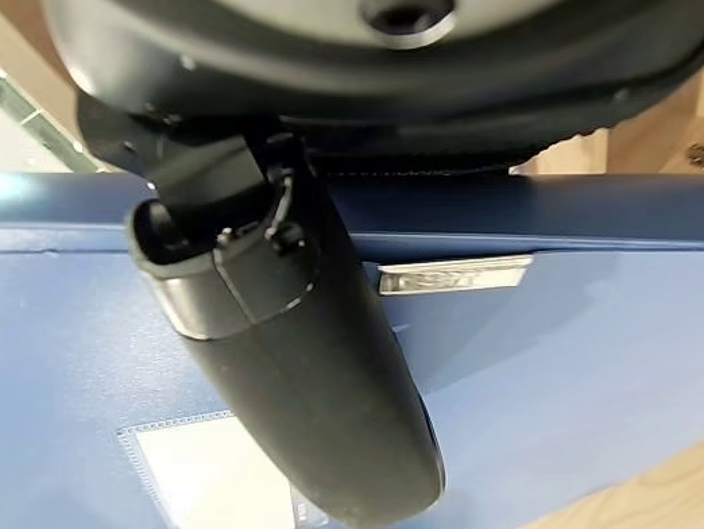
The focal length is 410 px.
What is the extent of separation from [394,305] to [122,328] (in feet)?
0.199

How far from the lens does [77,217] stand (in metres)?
0.075

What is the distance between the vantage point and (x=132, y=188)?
82 mm

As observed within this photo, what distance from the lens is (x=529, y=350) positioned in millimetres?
105

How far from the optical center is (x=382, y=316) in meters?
0.071

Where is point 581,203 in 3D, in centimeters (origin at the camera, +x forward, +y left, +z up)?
(9.5, -5.4, 1.4)

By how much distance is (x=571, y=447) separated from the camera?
13.0 centimetres

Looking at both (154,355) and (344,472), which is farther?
(154,355)

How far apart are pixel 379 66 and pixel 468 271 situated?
54 millimetres

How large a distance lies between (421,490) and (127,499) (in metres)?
0.095

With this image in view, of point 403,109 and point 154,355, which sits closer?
point 403,109

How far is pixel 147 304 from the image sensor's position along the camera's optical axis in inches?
3.52

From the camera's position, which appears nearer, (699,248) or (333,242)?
(333,242)

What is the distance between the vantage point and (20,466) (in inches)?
4.37

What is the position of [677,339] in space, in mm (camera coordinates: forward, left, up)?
(103, -85, -20)

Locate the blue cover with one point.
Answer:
(608, 311)

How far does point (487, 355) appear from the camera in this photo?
4.18 inches

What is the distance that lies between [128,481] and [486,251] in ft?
0.391
